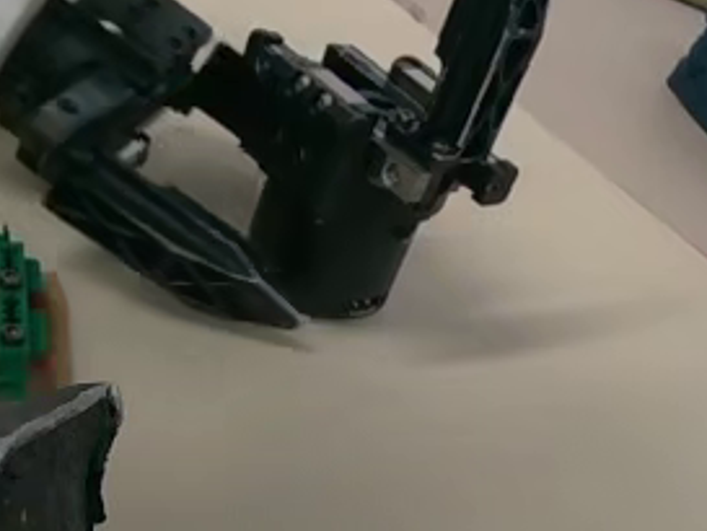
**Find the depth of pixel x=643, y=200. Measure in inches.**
Roughly 17.5 inches.

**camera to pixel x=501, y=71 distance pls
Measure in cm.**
The depth is 26.2 centimeters.

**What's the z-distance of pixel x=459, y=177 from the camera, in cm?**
Looks like 27.5 centimeters.

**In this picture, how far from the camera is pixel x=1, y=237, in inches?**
Roughly 10.3 inches from the viewpoint.

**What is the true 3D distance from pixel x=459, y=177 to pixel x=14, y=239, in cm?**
That's roughly 12.4 centimeters.

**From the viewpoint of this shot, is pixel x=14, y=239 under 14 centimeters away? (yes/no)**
no

